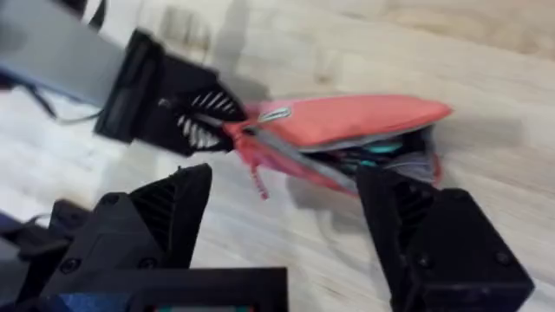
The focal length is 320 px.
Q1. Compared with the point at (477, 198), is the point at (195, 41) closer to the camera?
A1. no

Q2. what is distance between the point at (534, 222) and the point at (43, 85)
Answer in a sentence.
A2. My estimate is 18.6 inches.

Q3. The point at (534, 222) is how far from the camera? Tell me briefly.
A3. Maybe 13.5 inches.

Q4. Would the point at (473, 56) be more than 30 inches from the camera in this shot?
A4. no

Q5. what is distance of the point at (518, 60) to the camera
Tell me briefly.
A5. About 13.5 inches from the camera.

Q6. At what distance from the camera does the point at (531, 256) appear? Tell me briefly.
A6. About 13.6 inches from the camera.

